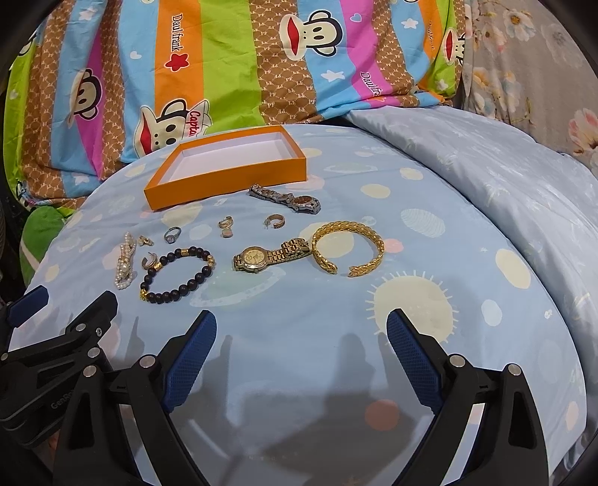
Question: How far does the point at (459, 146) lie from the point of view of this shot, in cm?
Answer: It's roughly 32.1 centimeters from the lens.

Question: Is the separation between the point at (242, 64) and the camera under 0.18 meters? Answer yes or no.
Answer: no

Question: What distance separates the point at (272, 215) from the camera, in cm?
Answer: I'd estimate 22.2 centimeters.

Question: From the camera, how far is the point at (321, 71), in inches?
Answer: 19.5 inches, roughly.

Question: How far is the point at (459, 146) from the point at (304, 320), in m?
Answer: roughly 0.417 meters

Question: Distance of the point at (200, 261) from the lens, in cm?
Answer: About 18.6 centimeters.

